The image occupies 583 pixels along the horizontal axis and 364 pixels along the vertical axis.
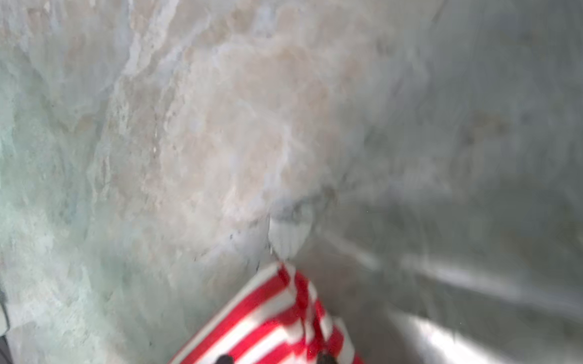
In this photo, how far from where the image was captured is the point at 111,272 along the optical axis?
0.218 metres

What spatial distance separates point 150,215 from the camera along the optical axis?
17.4 cm

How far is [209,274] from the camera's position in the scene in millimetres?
156

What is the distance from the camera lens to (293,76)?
106mm

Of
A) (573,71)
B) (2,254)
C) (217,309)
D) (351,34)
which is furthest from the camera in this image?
(2,254)

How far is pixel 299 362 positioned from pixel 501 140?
90 millimetres

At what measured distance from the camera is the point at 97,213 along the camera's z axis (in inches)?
8.26

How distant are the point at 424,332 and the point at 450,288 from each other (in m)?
0.017

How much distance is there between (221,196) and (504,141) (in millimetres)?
98

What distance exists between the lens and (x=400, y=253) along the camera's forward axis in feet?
0.328

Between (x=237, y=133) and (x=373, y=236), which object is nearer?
(x=373, y=236)

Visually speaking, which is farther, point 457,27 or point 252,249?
point 252,249

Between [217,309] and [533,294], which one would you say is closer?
[533,294]

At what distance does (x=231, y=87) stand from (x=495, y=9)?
3.15 inches

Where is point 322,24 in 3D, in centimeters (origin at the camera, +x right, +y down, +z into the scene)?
(0.9, -4.2, 9.6)

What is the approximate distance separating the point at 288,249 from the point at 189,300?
0.256ft

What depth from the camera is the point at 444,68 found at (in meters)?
0.082

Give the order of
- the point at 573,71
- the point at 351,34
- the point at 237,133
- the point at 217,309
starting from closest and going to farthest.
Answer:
the point at 573,71, the point at 351,34, the point at 237,133, the point at 217,309

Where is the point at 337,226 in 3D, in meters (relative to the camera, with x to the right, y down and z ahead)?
(0.014, 0.013, 0.110)

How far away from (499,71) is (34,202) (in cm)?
33.5

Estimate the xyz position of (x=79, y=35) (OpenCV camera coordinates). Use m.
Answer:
(-0.113, -0.073, 0.172)

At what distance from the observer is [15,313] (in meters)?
0.427

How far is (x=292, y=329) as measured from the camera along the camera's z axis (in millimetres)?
118
